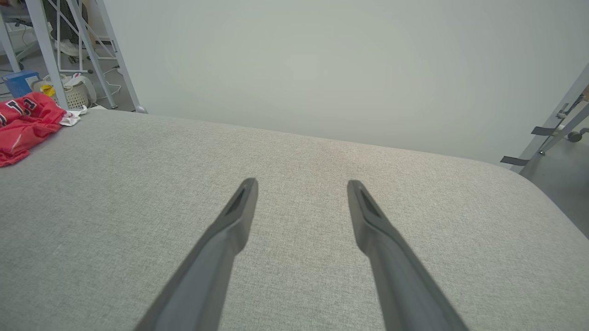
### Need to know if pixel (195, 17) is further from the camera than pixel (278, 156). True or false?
True

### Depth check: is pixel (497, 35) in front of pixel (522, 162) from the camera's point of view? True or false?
True

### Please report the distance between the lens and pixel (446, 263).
It's roughly 23 cm from the lens.

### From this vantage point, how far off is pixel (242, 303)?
It's roughly 19 cm from the lens.

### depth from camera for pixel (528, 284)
It's about 22 cm away.

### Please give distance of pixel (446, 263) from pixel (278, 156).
Around 25 cm.

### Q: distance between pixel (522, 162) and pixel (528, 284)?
Best guess: 47 cm.

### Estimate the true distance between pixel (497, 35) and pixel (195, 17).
Approximately 64 cm.

